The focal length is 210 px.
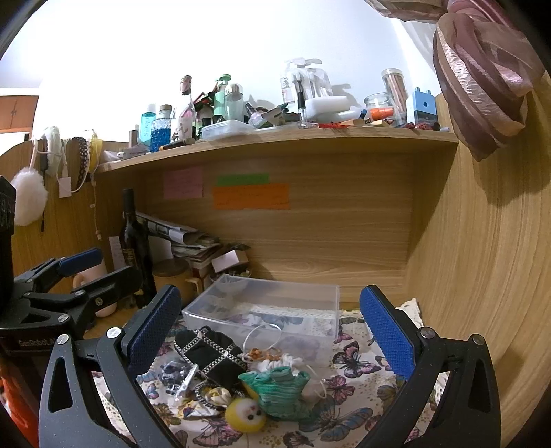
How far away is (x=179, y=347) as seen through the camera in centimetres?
25.9

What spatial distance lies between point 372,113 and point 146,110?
20.48 inches

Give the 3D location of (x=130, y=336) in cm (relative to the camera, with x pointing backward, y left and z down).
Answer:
(-6.3, 5.5, 4.2)

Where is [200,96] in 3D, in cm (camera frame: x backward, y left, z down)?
(-43.5, 17.4, -32.8)

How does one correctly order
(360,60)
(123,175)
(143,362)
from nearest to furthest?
(143,362) → (360,60) → (123,175)

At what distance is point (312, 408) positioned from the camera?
0.197 m

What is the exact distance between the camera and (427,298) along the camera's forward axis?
1.062ft

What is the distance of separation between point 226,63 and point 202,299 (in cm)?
61.9

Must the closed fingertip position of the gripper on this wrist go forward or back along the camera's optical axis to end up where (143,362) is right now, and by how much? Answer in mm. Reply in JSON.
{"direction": "back", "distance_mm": 67}

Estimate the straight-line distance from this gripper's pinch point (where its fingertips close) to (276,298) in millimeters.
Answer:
340

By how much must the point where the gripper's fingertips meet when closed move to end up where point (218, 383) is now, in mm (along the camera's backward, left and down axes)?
(-94, 70, 170)

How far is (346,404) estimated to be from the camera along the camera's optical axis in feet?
0.643

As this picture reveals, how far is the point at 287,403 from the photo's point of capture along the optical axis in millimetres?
169

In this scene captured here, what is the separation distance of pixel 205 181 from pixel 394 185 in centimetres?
48.2

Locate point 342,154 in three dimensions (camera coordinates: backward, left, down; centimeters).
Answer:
(-45.4, -16.9, -17.2)

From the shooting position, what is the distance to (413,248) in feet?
1.391

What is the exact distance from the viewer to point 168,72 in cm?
51.0

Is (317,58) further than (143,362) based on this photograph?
Yes

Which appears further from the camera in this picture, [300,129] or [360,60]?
[360,60]

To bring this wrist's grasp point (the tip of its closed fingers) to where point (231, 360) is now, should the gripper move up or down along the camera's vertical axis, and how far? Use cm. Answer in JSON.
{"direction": "down", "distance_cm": 13.5}

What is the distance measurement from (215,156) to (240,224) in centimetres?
20.3

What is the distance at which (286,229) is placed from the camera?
52.7 centimetres

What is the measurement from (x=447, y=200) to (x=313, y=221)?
1.028 ft

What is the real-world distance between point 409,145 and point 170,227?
1.703 feet

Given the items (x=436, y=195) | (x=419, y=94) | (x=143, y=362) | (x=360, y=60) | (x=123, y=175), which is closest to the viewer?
(x=143, y=362)

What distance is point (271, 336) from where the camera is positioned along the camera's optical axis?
0.924 ft

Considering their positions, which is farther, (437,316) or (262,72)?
(262,72)
